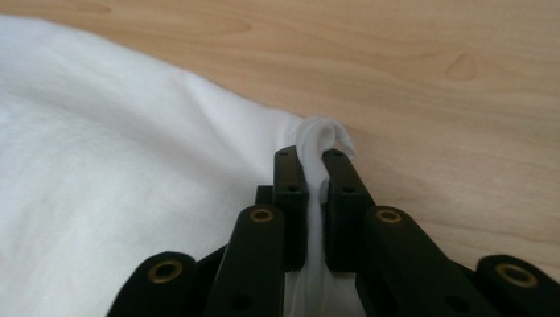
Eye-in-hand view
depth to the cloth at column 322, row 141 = 4 inches
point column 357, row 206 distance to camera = 3 inches
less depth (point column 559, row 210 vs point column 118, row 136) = Point column 559, row 210
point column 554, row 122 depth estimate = 4 inches
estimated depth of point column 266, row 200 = 3 inches
